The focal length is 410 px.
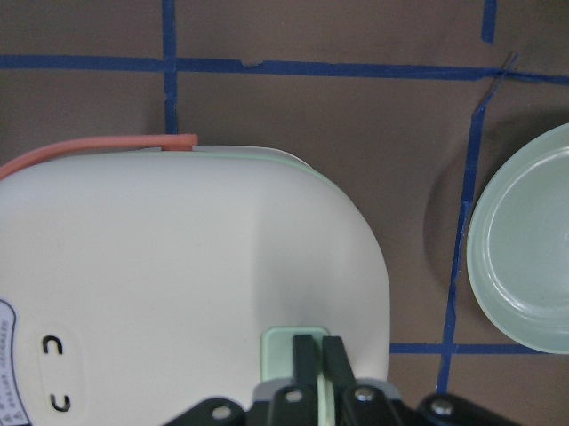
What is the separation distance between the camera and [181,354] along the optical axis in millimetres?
171

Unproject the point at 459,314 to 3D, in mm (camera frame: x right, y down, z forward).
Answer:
(152, 94, 368)

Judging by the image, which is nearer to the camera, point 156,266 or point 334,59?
point 156,266

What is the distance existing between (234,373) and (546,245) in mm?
302

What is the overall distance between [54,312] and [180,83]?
0.207 m

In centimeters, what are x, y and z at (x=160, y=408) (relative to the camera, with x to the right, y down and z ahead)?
(-5.5, 8.5, 17.4)

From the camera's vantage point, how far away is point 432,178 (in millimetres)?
341

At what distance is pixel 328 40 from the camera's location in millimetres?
315

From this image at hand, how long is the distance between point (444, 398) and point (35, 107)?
345mm

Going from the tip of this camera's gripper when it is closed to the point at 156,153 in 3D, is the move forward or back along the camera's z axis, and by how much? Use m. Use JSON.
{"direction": "forward", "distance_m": 0.022}

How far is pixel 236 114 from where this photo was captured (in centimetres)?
32.5

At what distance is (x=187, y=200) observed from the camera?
162 mm

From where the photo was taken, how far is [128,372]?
0.171 metres

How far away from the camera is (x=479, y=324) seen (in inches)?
14.60

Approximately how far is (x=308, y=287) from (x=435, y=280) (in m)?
0.230

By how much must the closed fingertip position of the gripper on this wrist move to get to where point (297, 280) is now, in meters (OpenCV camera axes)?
(-0.008, -0.032, 0.006)

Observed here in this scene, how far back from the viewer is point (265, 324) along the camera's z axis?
0.169 m

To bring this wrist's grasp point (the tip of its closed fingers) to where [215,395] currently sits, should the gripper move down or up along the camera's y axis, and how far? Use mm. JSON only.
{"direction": "down", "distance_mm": 19}

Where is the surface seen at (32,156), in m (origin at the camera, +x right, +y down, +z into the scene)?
(-0.117, -0.024, 0.186)

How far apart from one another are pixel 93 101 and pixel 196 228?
217 mm

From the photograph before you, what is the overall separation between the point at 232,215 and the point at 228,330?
0.048 meters

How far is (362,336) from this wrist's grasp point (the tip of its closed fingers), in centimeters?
2.5

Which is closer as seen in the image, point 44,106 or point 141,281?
point 141,281

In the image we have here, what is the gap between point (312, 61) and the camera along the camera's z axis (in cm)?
31.8

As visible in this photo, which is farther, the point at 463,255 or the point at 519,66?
the point at 463,255
